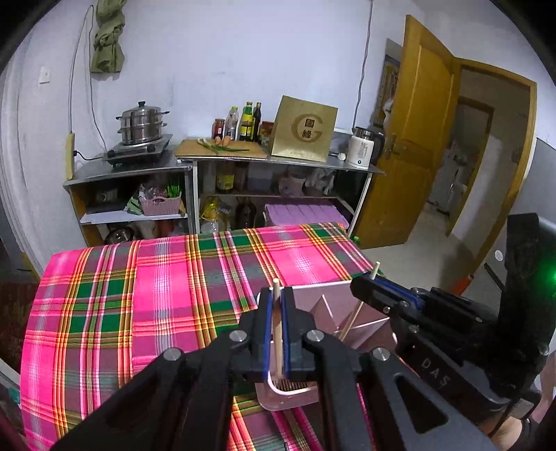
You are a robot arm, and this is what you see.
<question>Where along the depth axis is the steamer pot at (140, 123), counting from the camera? (Unit: cm) Just the number.</question>
<answer>78.6</answer>
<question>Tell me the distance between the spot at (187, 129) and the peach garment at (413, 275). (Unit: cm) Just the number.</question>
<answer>peach garment not visible</answer>
<question>depth from camera for the spot at (126, 358)
(Unit: cm) Just the number.</question>
<answer>21.2</answer>
<question>What's the distance from my viewpoint to the pink utensil holder at (333, 305)? (Unit: cm) Just the number.</question>
<answer>22.6</answer>
<question>Quick one: depth of the yellow door at (417, 138)? (Unit: cm) Just the number.</question>
<answer>117.1</answer>
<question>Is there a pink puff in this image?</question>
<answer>no</answer>
<question>Camera distance of the gold box at (304, 128)? (Unit: cm) Just the number.</question>
<answer>91.9</answer>
